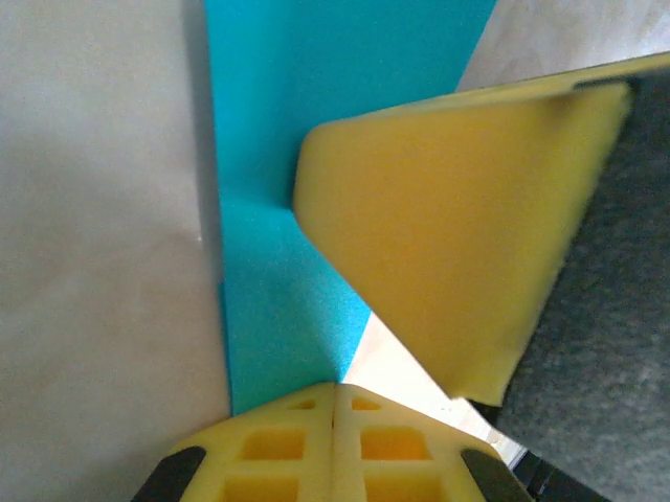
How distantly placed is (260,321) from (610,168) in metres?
0.053

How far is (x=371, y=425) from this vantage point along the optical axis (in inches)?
2.83

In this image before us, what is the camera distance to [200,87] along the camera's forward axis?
0.050 meters

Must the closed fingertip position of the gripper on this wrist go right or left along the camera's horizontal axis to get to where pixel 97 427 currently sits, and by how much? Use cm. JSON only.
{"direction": "left", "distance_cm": 3.3}

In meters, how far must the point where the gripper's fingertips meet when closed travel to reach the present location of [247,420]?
0.026

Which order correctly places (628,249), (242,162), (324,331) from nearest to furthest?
1. (628,249)
2. (242,162)
3. (324,331)

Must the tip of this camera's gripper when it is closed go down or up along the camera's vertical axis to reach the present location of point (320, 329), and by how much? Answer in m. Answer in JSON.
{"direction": "up", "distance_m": 0.020}

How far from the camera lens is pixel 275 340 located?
0.072 metres

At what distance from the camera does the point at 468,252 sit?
0.041 m

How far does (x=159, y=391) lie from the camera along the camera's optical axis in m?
0.062

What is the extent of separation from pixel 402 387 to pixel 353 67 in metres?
0.090

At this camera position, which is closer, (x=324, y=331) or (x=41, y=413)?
(x=41, y=413)

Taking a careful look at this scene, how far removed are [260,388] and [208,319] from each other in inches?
0.76

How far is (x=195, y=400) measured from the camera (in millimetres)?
68

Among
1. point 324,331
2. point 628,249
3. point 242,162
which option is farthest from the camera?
point 324,331

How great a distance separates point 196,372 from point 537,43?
106 mm

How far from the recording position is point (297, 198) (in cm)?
6.0

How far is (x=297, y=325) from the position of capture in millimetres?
75

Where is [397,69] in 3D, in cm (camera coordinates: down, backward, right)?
(-3.0, -6.7, 1.1)

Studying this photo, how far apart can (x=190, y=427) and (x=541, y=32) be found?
116mm

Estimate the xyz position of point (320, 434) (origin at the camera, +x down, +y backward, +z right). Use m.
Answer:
(0.030, -0.069, -0.001)

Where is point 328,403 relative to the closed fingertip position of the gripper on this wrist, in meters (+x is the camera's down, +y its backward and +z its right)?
(-0.005, 0.014, -0.001)

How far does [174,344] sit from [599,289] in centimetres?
5.4

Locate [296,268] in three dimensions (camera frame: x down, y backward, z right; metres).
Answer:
(0.002, -0.069, -0.005)

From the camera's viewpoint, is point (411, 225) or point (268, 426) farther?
point (268, 426)

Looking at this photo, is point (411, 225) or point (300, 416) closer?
point (411, 225)

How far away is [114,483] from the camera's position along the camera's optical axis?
0.063m
